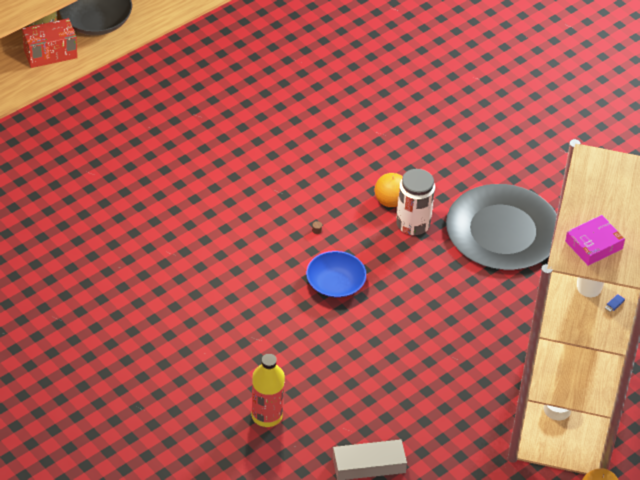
**Question:** please estimate depth for the plate at <502, 226>
**Answer:** 490 centimeters

**Question:** Please tell me the depth of the jar at <415, 202> as seen from the camera.
**Answer:** 479 centimeters

**Question:** Can you tell how far the bottle at <267, 392> is from the camera?
**Answer:** 442 centimeters

**Question:** From where the camera is, is the block at <369, 460> the more distant one compared to the surface at <628, 140>? Write 1 for yes and 0 for no.
**Answer:** 0

**Question:** Give me the range from the camera to the surface at <53, 328>.
**Answer:** 465 centimeters

**Question:** Where along the depth axis is the surface at <610, 100>, counting from the camera?
**Answer:** 518 centimeters

